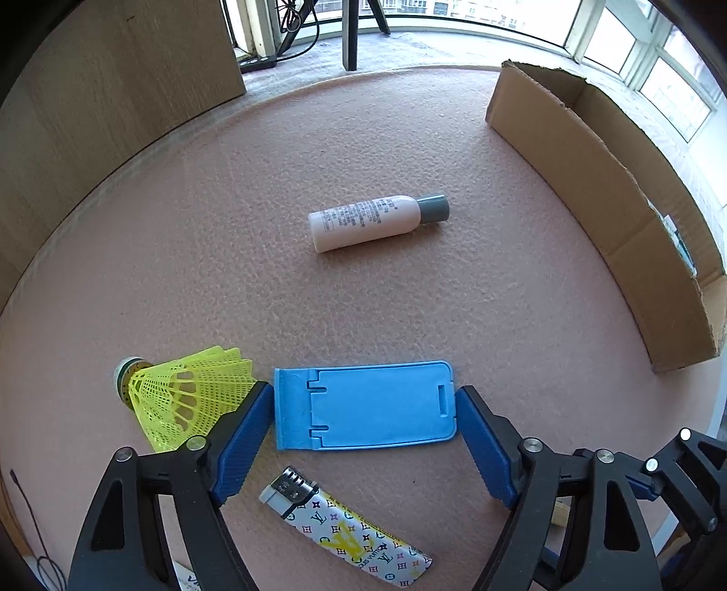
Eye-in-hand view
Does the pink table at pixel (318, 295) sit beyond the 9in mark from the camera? No
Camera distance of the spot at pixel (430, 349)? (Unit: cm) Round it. Estimated at 12cm.
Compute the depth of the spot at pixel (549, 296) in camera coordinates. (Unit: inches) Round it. I'd say 5in.
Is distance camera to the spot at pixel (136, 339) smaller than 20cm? Yes
